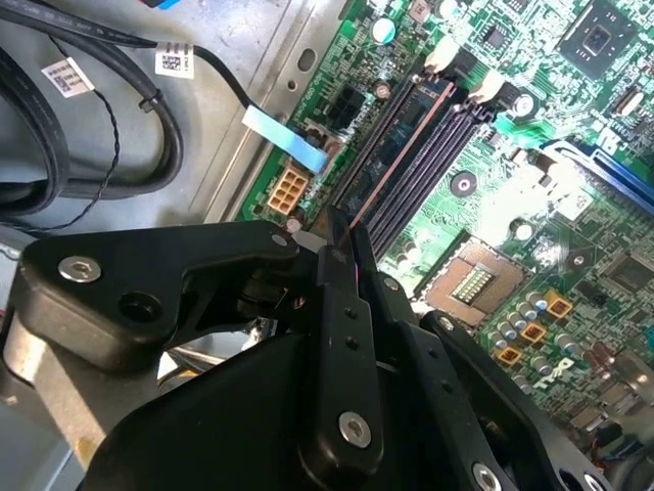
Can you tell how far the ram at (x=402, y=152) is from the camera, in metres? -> Roughly 0.166 metres
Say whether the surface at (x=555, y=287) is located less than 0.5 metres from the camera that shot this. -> Yes
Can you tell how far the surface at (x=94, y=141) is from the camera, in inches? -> Roughly 7.1 inches
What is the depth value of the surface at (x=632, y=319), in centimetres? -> Roughly 21.6 centimetres
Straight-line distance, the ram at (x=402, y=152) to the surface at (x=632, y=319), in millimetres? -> Roughly 163 millimetres
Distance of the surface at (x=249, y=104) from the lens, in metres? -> Roughly 0.151 metres
